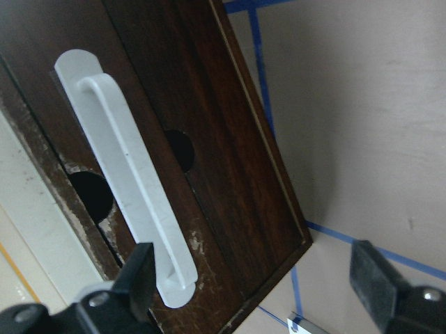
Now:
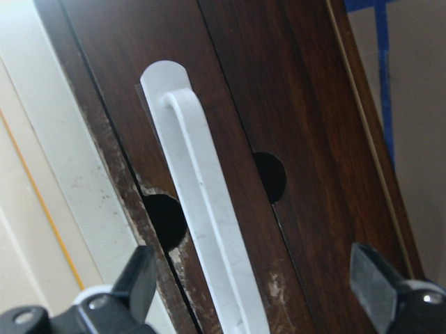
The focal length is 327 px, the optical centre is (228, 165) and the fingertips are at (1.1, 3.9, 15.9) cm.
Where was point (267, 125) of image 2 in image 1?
[174, 106]
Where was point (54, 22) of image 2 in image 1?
out of view
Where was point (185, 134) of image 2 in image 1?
[108, 113]
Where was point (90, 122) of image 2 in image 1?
[7, 107]
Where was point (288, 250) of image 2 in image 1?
[202, 210]
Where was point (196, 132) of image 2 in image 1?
[119, 111]
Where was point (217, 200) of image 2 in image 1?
[143, 167]
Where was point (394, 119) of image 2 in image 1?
[270, 98]
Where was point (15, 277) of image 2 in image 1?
out of view
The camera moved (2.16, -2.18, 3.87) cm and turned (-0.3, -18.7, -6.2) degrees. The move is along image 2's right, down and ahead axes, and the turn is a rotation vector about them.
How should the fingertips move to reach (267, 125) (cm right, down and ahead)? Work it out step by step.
Same point in image 1: (174, 106)
Lens distortion: small
Without the rotation = (174, 106) rotated by (0.3, 18.7, 6.2) degrees = (288, 104)
Shift in x = 288 - 267 = 21 px
Pixels from centre = 288 - 228 = 60 px
Depth = (focal length * move right - pixels from centre * move ahead) / shift = (327 * 2.16 - 60 * 3.87) / 21 = (706.32 - 232.2) / 21 = 474.12 / 21 = 22.6 cm
Right of the camera = (x - centre x) * depth / focal length = (267 - 228) * 22.6 / 327 = 2.7 cm
Down from the camera = (y - centre y) * depth / focal length = (125 - 165) * 22.6 / 327 = -2.8 cm
From the fingertips = (right, down, depth) - fingertips = (2.7, -2.8, 22.6) - (1.1, 3.9, 15.9) = (1.6, -6.7, 6.7) cm
If I closed now, would that point be between the fingertips? no
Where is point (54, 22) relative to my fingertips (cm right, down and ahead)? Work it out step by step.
Same point in image 1: out of view, so can't triangulate
Depth: about 18.5 cm
Right of the camera = (x - centre x) * depth / focal length = (54 - 228) * 18.5 / 327 = -9.8 cm
Down from the camera = (y - centre y) * depth / focal length = (22 - 165) * 18.5 / 327 = -8.1 cm
From the fingertips = (right, down, depth) - fingertips = (-9.8, -8.1, 18.5) - (1.1, 3.9, 15.9) = (-10.9, -12.0, 2.6) cm
If I closed now, would that point be between the fingertips? no
